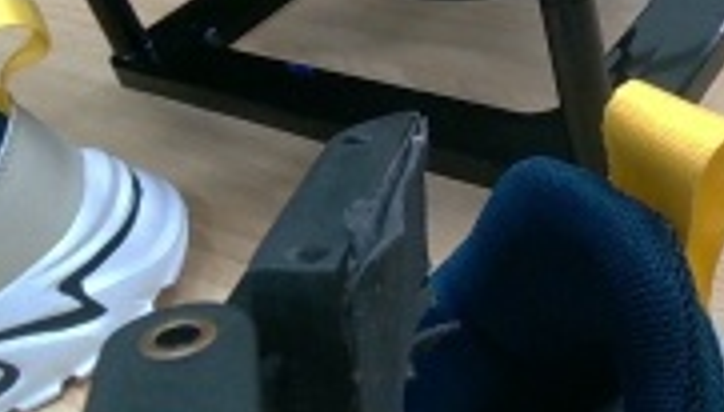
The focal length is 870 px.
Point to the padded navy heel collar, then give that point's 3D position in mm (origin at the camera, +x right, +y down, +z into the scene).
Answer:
[586, 310], at (36, 17, 136)

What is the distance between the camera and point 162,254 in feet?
0.974

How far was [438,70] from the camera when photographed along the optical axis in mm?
367

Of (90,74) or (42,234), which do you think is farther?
(90,74)

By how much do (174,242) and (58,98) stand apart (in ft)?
0.584

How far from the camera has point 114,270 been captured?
0.288 m

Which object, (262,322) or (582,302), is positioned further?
(582,302)

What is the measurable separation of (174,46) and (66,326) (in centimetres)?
17.8

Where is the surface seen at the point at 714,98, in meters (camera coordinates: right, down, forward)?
(0.128, -0.039, 0.298)

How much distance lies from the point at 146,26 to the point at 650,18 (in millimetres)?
272

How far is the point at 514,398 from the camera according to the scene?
0.165 metres

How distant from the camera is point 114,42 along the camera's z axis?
1.396 ft

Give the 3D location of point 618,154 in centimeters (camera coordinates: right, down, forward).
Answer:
(4.0, -0.8, 13.2)

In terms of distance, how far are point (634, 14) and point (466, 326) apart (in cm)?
23.9

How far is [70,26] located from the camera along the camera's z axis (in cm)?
50.8

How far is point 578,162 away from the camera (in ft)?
0.887

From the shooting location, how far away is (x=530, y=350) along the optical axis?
155mm
